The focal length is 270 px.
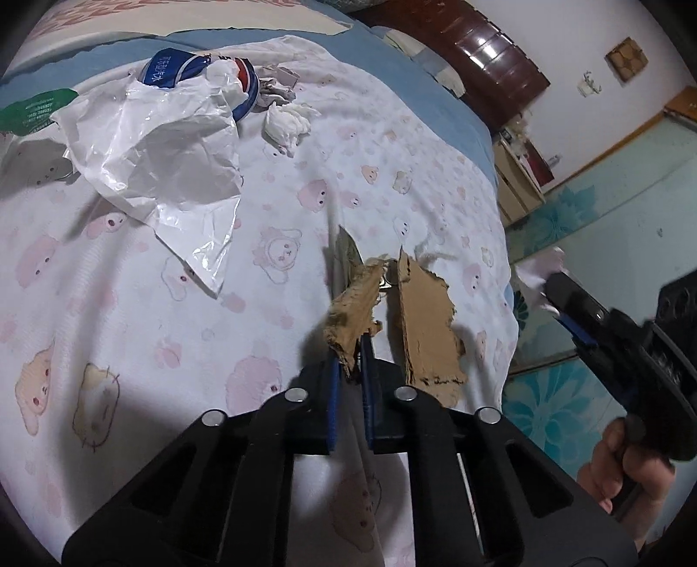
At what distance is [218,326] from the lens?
10.0cm

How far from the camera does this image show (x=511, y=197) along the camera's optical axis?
137.6 cm

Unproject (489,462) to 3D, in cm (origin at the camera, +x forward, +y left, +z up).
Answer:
(4.8, -3.5, -4.5)

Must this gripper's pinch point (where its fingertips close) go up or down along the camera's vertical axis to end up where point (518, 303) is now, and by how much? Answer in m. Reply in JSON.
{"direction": "down", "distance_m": 0.081}

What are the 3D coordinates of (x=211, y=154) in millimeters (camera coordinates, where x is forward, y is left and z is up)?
(107, 66, 60)

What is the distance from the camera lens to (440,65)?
1040 mm

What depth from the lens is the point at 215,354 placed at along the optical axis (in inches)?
3.61

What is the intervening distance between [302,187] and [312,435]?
0.174 metres

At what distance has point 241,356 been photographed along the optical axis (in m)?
0.097

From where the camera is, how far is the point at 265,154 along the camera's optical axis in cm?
19.5

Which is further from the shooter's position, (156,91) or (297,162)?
(297,162)

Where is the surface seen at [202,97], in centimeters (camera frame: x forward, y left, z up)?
(9.2, 7.0, 8.7)

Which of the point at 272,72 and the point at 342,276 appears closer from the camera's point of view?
the point at 342,276

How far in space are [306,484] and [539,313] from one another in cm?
120.8

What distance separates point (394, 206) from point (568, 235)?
139.8 centimetres

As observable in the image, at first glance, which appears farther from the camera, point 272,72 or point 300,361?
point 272,72

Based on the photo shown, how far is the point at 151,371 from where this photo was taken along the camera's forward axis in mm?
73

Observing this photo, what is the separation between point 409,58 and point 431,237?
1.348m

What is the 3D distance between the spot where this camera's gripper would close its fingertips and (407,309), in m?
0.051

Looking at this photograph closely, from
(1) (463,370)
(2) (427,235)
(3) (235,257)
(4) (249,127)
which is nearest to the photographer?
(3) (235,257)

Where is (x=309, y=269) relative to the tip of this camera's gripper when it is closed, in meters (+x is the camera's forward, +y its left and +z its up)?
(0.018, 0.022, 0.040)

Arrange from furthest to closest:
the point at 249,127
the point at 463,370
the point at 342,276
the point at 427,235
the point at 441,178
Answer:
the point at 441,178 → the point at 427,235 → the point at 249,127 → the point at 463,370 → the point at 342,276

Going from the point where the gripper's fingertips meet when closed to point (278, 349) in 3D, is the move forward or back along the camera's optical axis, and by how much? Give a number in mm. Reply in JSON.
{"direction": "back", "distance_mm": 24}

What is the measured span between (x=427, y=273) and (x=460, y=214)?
0.589ft

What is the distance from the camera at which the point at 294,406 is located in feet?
0.239

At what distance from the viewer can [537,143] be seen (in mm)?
1320

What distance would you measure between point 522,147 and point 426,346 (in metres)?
1.724
